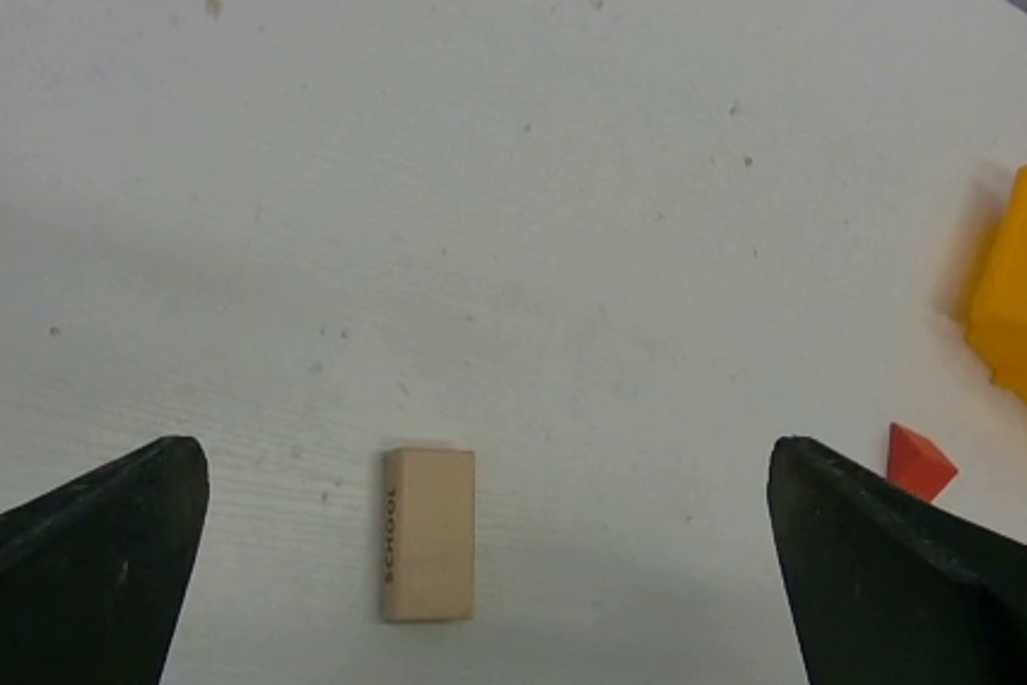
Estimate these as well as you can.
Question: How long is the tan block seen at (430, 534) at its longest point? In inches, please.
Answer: Maybe 2.3 in.

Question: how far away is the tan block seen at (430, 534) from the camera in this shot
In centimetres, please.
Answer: The tan block seen at (430, 534) sits about 32.8 cm away.

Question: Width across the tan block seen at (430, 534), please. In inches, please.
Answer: I'd estimate 1.3 in.

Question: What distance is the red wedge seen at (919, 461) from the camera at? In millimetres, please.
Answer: Looks like 474 mm.

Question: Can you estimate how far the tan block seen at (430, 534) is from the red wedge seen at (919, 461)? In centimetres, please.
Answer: ~27.4 cm

